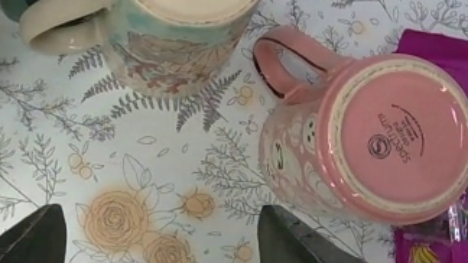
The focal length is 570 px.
[request] From the camera's view, is the claim 'the salmon-pink mug at (x=371, y=142) is not left of the cream mug at (x=174, y=0)' mistaken?
[reply] No
[request] Printing this photo line by line beginning at the top, would the cream mug at (x=174, y=0) start printing earlier than the salmon-pink mug at (x=371, y=142)?
[reply] Yes
[request] To set a cup at the far right of the pair in the image, next to which object should it go, the cream mug at (x=174, y=0) or the salmon-pink mug at (x=371, y=142)?
[reply] The salmon-pink mug
